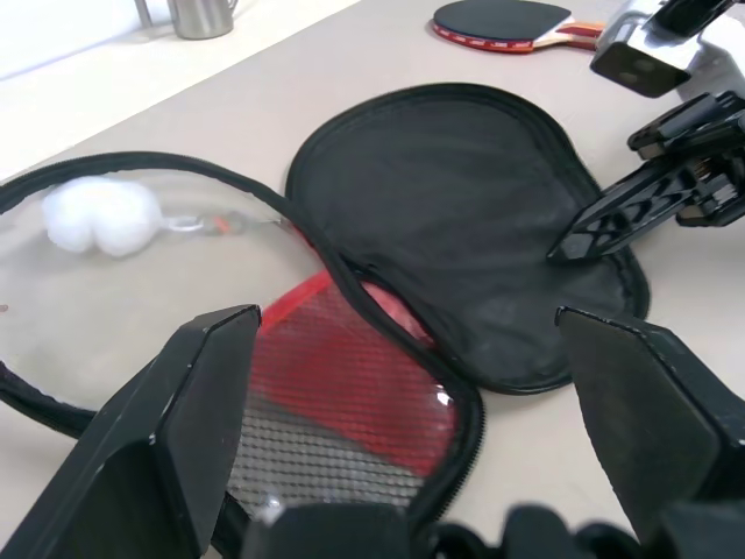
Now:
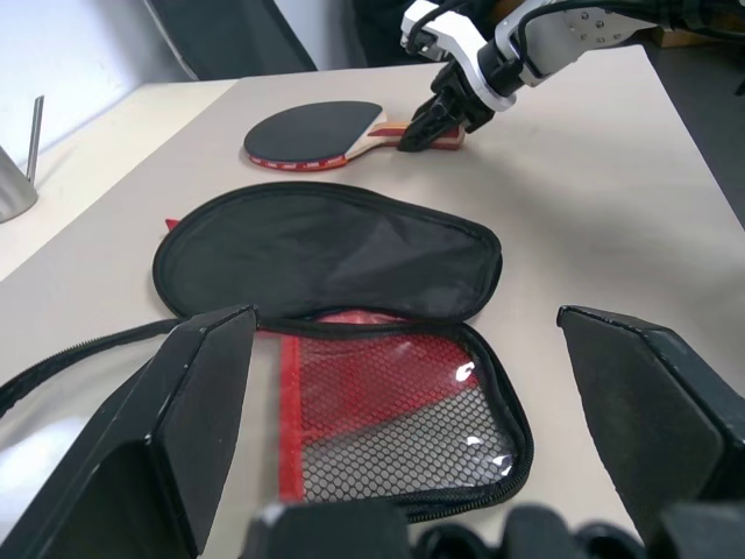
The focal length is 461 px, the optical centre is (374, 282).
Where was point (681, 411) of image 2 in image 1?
on the gripper
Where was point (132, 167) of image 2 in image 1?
[320, 16]
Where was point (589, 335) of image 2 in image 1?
on the gripper
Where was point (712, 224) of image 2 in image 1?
out of view
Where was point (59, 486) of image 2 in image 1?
on the gripper
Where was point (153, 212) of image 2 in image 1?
[340, 54]
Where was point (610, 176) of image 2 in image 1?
out of view
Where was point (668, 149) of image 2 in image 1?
out of view
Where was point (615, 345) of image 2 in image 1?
on the gripper
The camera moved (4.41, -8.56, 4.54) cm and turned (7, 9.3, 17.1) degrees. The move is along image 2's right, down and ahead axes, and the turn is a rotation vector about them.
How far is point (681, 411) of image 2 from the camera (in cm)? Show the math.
Match in image 1: it moves with the camera, so can't triangulate
Depth by eye ≈ 6.4 cm
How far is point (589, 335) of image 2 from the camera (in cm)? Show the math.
Match in image 1: it moves with the camera, so can't triangulate
Depth by eye ≈ 9.2 cm
